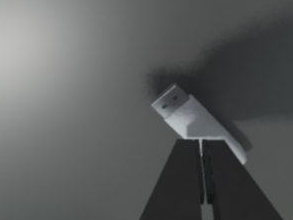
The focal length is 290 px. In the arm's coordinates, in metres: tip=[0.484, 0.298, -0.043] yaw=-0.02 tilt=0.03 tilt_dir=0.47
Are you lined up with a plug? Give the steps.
Plug: pixel (192, 119)
Spot straight below the gripper: (199, 135)
Error right in the image ~ -0.003 m
Error up in the image ~ 0.008 m
Image right, in the arm's axes = (cos(yaw), sin(yaw)) = (cos(-0.02), sin(-0.02)) = (1.000, -0.020)
Image up, in the arm's axes = (-sin(yaw), cos(yaw)) = (0.020, 1.000)
Move = error right * image right + error up * image up = -0.003 * (1.000, -0.020) + 0.008 * (0.020, 1.000) = (-0.003, 0.008) m
New position = tip + move = (0.484, 0.298) + (-0.003, 0.008) = (0.481, 0.306) m
Distance to move = sqrt((-0.003)**2 + 0.008**2) = 0.009 m
Lined up (within 0.02 m)? 0.009 < 0.02, so yes
